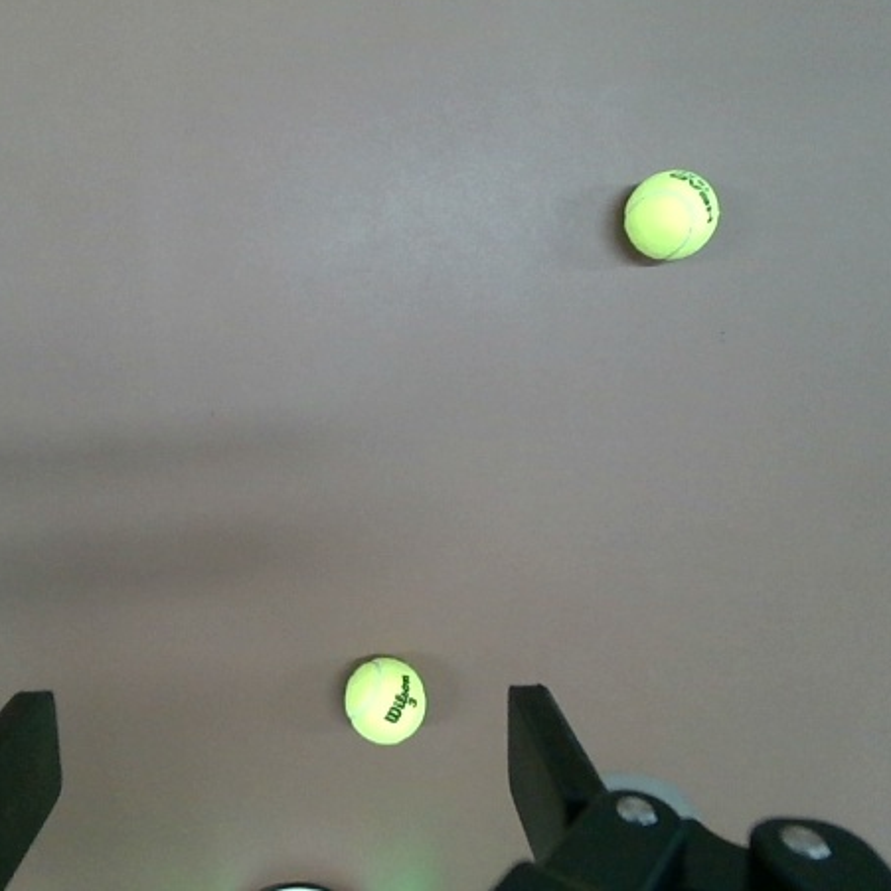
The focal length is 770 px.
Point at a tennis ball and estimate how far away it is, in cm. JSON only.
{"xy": [670, 210], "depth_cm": 56.2}
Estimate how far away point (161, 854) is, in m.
0.707
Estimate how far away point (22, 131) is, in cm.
61.0
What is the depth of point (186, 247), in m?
0.624
